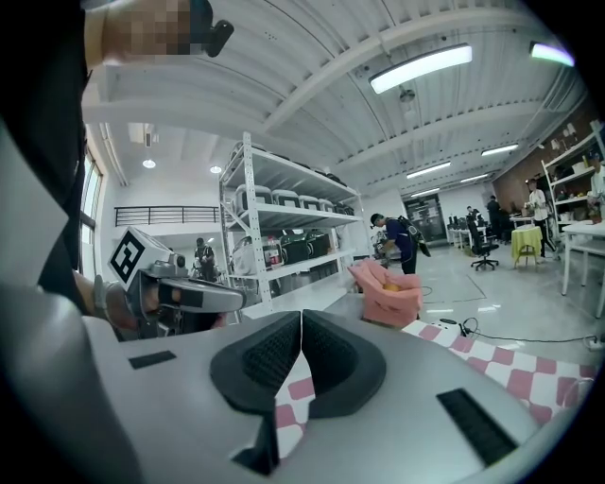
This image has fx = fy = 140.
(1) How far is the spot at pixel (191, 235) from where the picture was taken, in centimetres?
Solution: 573.3 centimetres or so.
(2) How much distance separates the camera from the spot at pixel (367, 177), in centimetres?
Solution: Depth: 408.6 centimetres.
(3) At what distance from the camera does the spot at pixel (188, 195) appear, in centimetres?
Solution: I'd estimate 536.6 centimetres.
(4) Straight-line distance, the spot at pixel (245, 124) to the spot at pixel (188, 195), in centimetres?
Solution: Roughly 599.9 centimetres.
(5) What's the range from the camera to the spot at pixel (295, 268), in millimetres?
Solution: Depth: 950 millimetres.
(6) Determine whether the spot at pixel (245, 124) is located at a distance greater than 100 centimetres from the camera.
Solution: yes
